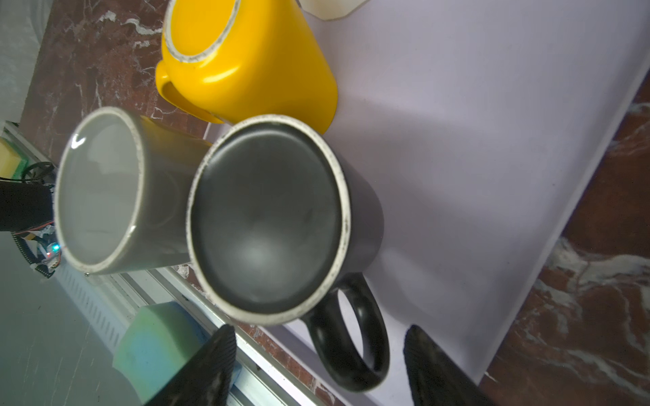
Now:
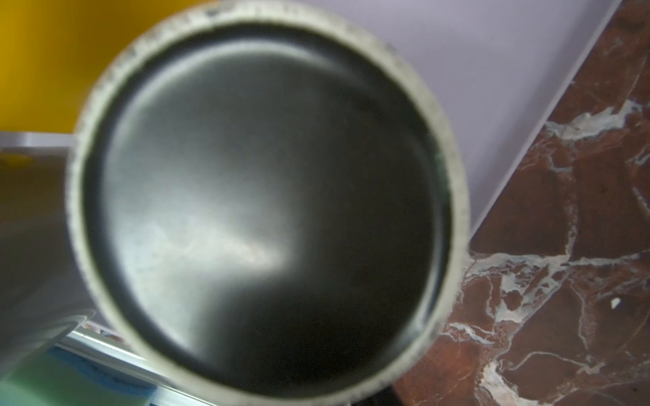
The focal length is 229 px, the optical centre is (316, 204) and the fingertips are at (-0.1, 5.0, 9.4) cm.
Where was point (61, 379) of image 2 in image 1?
[177, 324]
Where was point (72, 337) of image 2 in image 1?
[188, 298]
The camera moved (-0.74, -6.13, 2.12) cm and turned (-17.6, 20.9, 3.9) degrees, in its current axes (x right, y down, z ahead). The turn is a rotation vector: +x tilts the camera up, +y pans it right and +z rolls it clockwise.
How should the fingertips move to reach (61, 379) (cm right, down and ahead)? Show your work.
In image 1: (177, 324)
Lens distortion: small
Corrected for the turn = (177, 324) rotated by (17.6, -20.9, -3.9) degrees = (66, 282)
Shift in y = 282 − 379 = -97 px
Pixels from centre = 282 − 204 = 78 px
Depth = (focal length × move down − pixels from centre × move ahead) ÷ shift = (229 × (-6.13) − 78 × 2.12) ÷ (-97) = (-1403.77 − 165.36) ÷ (-97) = -1569.13 ÷ (-97) = 16.2 cm
Right of the camera ≈ -18.1 cm
Down from the camera ≈ 11.7 cm
Offset = (right, down, depth) − fingertips = (-18.1, 11.7, 16.2) − (-0.1, 5.0, 9.4) = (-18.0, 6.7, 6.8) cm
Between the fingers? no
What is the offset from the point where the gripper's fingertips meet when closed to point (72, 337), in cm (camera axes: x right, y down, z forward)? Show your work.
In image 1: (188, 298)
Lens distortion: small
Corrected for the turn = (188, 298) rotated by (17.6, -20.9, -3.9) degrees = (72, 253)
Shift in y = 253 − 337 = -84 px
Pixels from centre = 253 − 204 = 49 px
Depth = (focal length × move down − pixels from centre × move ahead) ÷ shift = (229 × (-6.13) − 49 × 2.12) ÷ (-84) = (-1403.77 − 103.88) ÷ (-84) = -1507.65 ÷ (-84) = 17.9 cm
Right of the camera ≈ -19.1 cm
Down from the camera ≈ 9.8 cm
Offset = (right, down, depth) − fingertips = (-19.1, 9.8, 17.9) − (-0.1, 5.0, 9.4) = (-19.0, 4.8, 8.5) cm
Between the fingers? no
